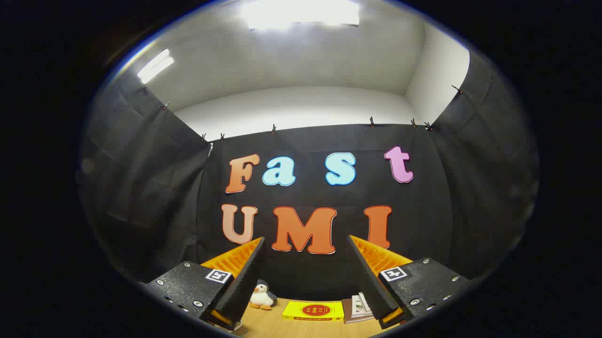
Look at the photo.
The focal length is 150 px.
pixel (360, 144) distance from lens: 40.9 inches.
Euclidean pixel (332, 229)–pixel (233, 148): 43.9 inches.
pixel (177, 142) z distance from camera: 37.1 inches.
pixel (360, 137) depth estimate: 42.2 inches.
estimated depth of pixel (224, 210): 38.3 inches.
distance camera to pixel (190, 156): 42.7 inches.
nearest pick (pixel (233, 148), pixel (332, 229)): Pixel (332, 229).
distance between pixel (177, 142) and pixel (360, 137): 59.3 inches.
